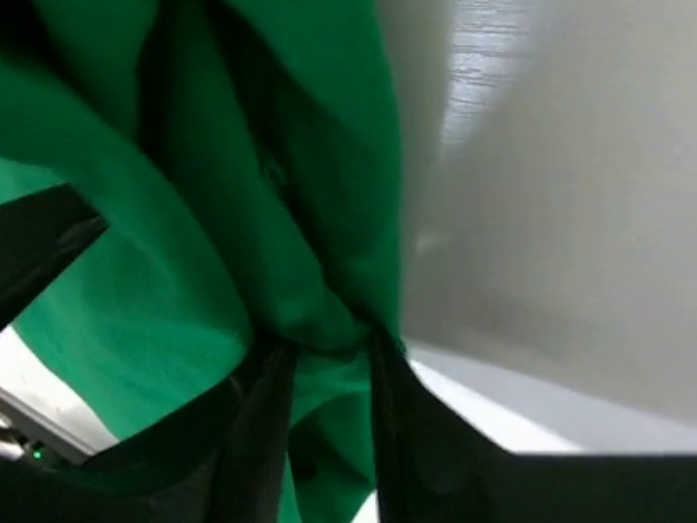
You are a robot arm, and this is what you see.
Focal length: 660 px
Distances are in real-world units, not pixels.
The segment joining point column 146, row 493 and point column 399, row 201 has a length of 6.9cm.
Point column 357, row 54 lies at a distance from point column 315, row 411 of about 8.7cm.
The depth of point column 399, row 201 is 11.3cm.
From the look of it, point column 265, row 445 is 11.5cm from the camera.
